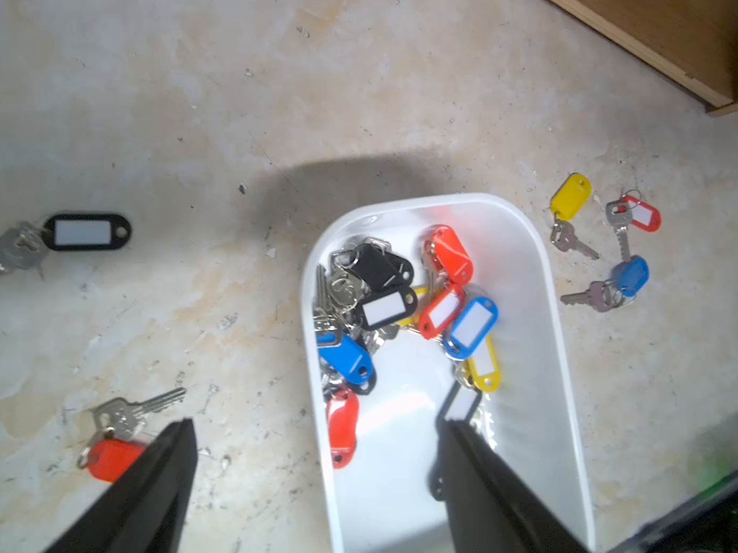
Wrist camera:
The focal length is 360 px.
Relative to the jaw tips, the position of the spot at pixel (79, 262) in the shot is higher.
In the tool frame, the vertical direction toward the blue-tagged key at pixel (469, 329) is down.
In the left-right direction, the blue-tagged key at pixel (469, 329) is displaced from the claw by 10 centimetres to the right.
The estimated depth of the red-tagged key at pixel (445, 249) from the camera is 27 centimetres.
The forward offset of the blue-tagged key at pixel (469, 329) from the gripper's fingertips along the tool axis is 14 centimetres.
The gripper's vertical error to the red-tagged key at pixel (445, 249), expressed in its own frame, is 4 centimetres down.
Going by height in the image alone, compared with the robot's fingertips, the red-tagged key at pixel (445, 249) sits higher.
